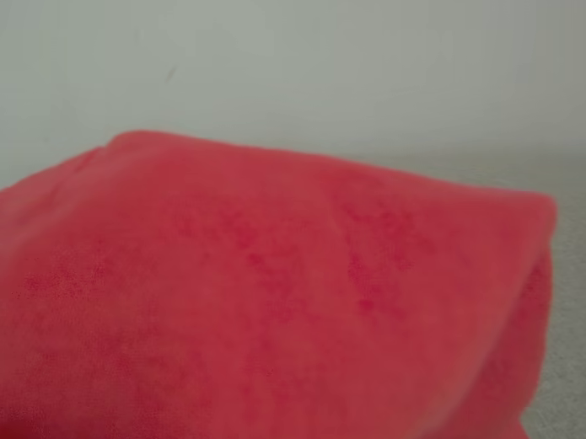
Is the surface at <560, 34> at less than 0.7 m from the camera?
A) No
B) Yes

B

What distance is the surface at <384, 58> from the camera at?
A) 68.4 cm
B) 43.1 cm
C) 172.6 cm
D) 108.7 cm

B

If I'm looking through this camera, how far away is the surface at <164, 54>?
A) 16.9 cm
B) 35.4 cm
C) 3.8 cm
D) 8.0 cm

B

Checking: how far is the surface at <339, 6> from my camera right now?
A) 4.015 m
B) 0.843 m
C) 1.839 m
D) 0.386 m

D

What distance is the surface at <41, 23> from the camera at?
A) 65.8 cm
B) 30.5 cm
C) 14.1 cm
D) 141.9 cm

B

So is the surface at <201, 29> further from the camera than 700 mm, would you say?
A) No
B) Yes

A

